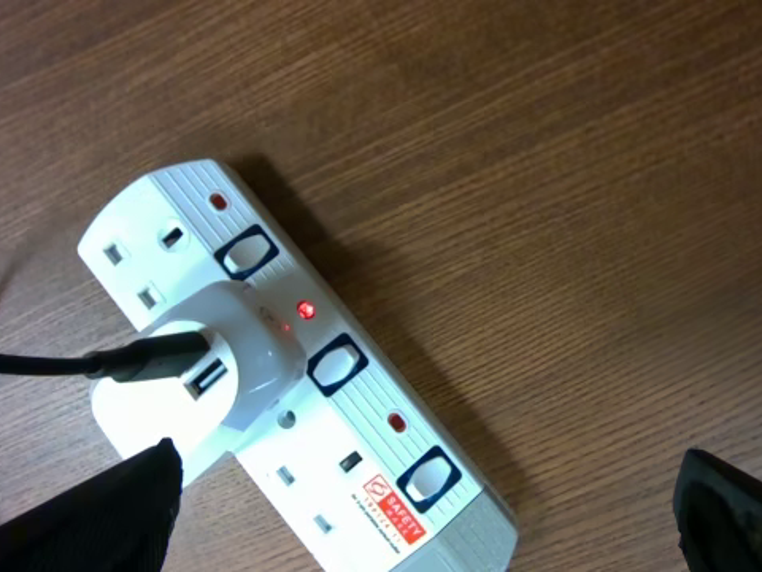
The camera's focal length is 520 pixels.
Approach-axis distance from fingertips to the red light at pixel (308, 310), please.
(A) 4.0 inches (B) 2.0 inches
=> A
What's the forward offset of the white adapter at pixel (294, 399) from the fingertips along the tool axis?
(A) 12.9 inches (B) 3.3 inches (C) 6.5 inches (D) 1.7 inches
=> B
Lateral shift needed to align the end effector with the white adapter at pixel (294, 399)?
(A) 2.0 inches to the right (B) 2.0 inches to the left
=> B
Tell me if the red light at pixel (308, 310) is further right than the fingers.
(A) Yes (B) No
=> B
